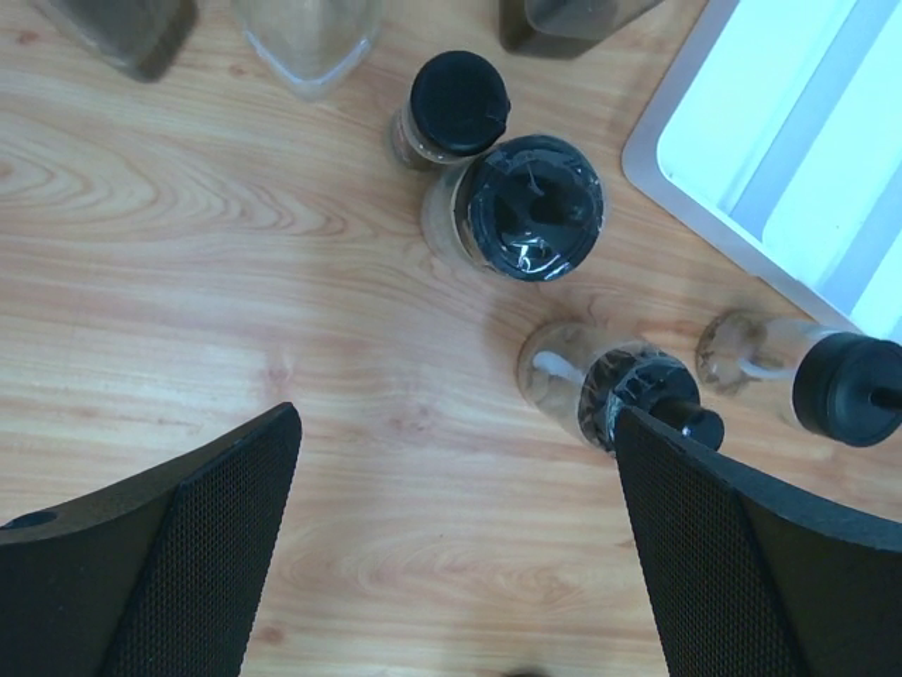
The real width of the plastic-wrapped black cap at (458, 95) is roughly 40 millimetres.
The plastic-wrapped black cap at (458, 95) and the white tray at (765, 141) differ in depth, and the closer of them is the plastic-wrapped black cap.
